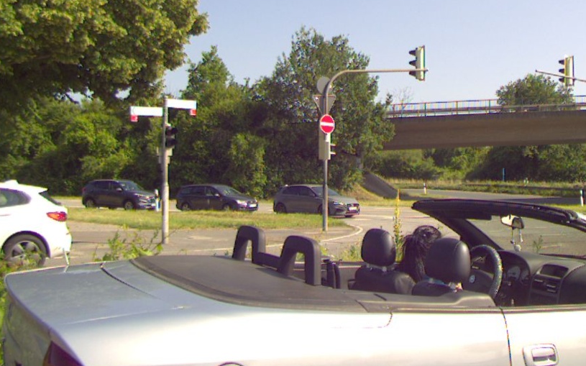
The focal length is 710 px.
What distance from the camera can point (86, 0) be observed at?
18.3 meters

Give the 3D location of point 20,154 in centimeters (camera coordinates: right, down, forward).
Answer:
(-2253, -236, 6045)

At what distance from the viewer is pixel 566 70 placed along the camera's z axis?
28777mm

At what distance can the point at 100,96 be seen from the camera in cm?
2378

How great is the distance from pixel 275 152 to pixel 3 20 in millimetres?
32830

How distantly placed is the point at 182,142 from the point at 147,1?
1177 inches

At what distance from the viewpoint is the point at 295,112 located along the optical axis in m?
51.4

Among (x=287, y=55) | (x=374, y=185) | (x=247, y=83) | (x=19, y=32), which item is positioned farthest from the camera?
(x=374, y=185)

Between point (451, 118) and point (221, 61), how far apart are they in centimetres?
1881

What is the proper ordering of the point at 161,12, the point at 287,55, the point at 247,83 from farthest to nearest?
the point at 247,83 → the point at 287,55 → the point at 161,12

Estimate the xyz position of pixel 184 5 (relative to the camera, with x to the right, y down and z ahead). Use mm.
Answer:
(-3270, -5183, 21559)

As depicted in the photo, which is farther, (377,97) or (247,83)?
(247,83)

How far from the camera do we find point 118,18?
66.6 ft

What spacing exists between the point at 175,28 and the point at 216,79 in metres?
30.3

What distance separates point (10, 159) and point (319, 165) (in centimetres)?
2664

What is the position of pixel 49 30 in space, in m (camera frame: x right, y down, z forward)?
(-6.09, -3.71, 18.15)

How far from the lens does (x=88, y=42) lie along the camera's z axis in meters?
19.9

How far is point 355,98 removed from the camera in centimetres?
4914

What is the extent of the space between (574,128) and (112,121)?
3636cm

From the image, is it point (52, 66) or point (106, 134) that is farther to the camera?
point (106, 134)

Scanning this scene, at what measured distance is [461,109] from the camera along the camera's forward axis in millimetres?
53731

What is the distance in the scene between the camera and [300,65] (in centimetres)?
4792

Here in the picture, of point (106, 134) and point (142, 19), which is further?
point (106, 134)
